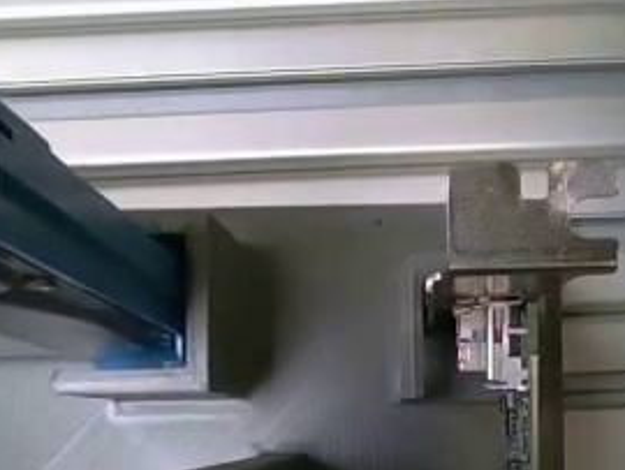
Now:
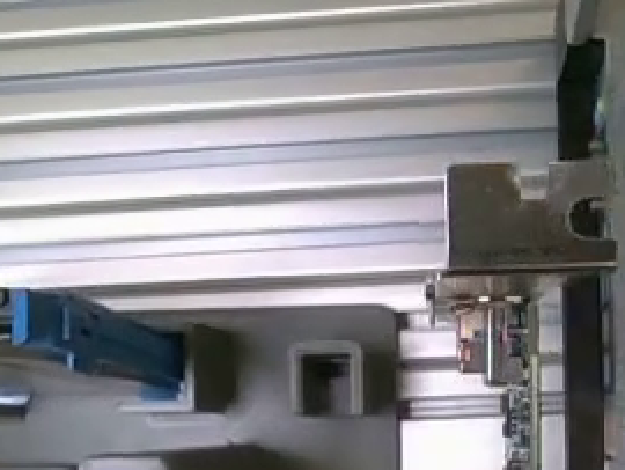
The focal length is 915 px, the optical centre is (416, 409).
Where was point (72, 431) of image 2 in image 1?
out of view
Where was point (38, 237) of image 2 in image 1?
out of view
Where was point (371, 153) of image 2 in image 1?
out of view
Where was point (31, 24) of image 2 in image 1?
out of view
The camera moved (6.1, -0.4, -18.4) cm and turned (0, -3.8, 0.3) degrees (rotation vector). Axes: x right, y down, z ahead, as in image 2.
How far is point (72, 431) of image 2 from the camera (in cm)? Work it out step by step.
Same point in image 1: out of view, so can't triangulate
Depth by eye ≈ 41.6 cm
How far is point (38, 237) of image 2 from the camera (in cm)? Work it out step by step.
Same point in image 1: out of view, so can't triangulate
Depth by eye ≈ 42.6 cm
